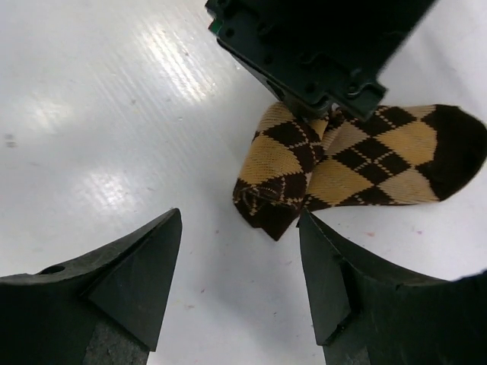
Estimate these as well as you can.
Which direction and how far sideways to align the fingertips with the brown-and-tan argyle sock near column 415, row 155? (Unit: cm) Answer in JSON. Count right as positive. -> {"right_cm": 12.9}
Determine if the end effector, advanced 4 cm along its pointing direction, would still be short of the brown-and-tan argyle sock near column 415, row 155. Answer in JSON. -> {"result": true}
